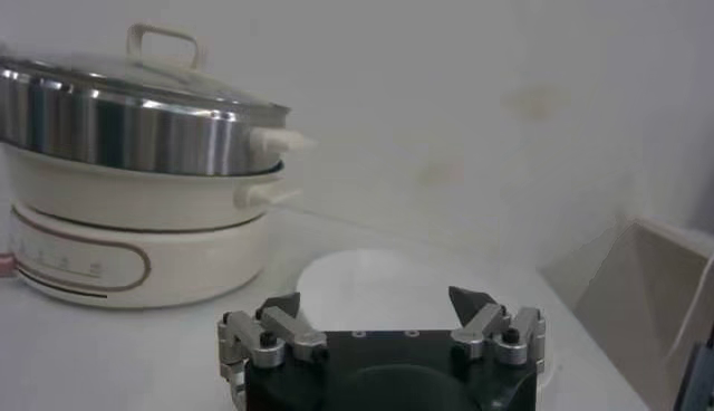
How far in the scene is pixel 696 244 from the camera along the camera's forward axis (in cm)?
55.1

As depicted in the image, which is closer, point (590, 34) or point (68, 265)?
point (68, 265)

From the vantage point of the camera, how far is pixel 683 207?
0.698 m

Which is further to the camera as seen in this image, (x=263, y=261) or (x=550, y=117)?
(x=550, y=117)

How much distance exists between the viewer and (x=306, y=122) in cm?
75.5

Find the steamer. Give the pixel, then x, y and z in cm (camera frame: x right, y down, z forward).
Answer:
[135,128], at (-19.2, -7.1, 31.1)

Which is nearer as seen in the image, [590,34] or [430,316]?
[430,316]

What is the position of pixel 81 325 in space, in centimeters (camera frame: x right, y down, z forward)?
(-26.2, 10.6, 34.2)

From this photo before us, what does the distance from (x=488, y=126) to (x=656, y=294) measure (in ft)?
1.441

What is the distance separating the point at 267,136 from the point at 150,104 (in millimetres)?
108

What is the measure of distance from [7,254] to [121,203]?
0.551 feet

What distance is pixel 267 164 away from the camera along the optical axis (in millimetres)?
417

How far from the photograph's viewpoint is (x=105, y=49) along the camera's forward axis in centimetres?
78.2

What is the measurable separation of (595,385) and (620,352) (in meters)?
0.346

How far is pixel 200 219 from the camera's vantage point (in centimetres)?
36.5

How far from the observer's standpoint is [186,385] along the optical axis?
0.300m

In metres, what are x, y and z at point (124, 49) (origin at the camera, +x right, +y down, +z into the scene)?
(-0.502, -0.347, 0.776)

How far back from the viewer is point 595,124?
0.685 meters
